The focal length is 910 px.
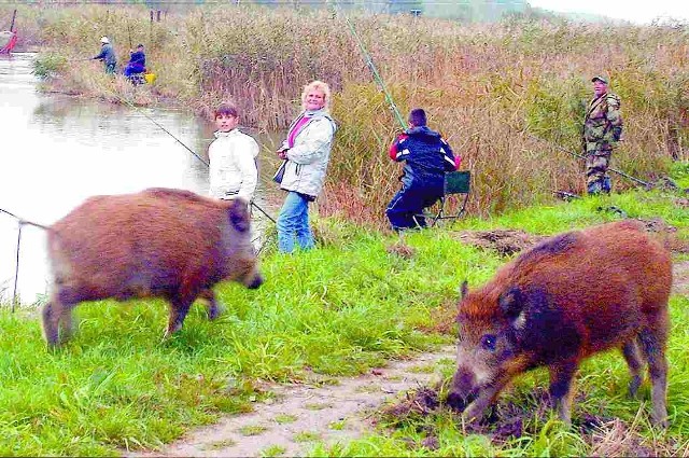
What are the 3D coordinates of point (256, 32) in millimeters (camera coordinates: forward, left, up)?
(21812, 2111, 4714)

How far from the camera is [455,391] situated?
489 cm

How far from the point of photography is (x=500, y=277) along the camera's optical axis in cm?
509

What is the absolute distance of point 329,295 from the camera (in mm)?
7363

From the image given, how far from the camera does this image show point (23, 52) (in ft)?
149

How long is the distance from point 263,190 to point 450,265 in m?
6.74

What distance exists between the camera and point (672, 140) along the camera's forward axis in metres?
17.3

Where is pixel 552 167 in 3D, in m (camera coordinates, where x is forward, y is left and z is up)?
(15.16, -3.48, 1.03)

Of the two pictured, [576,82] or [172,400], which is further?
[576,82]

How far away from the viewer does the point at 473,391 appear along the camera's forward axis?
486 centimetres

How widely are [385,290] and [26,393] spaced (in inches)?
136

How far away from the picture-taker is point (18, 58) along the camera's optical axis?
4188 centimetres

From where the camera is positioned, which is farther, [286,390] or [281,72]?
[281,72]

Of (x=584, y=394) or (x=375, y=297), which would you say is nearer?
(x=584, y=394)

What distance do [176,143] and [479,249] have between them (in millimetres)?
11986

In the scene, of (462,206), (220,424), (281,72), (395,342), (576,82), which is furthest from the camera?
(281,72)

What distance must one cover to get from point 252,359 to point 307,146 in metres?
3.67

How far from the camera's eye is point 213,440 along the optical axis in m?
4.80

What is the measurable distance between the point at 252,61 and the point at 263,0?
14.1m

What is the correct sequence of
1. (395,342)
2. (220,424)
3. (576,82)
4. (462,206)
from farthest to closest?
(576,82), (462,206), (395,342), (220,424)

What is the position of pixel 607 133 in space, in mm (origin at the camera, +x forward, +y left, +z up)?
(14586, -4234, 1541)

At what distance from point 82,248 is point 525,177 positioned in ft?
29.0

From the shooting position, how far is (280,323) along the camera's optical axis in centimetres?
659
